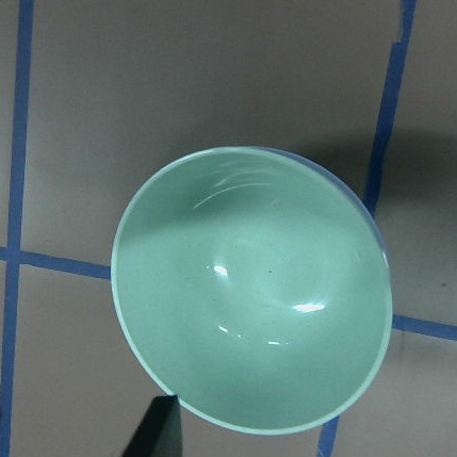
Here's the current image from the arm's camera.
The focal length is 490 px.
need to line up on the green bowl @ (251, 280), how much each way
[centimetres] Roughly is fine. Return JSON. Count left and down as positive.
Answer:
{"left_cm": 4, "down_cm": 0}
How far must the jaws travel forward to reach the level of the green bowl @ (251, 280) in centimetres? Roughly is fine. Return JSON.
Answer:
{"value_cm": 16}
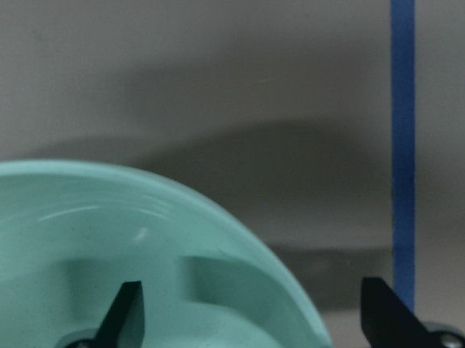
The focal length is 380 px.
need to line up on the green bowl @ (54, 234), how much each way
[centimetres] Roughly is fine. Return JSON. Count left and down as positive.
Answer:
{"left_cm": 8, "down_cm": -3}
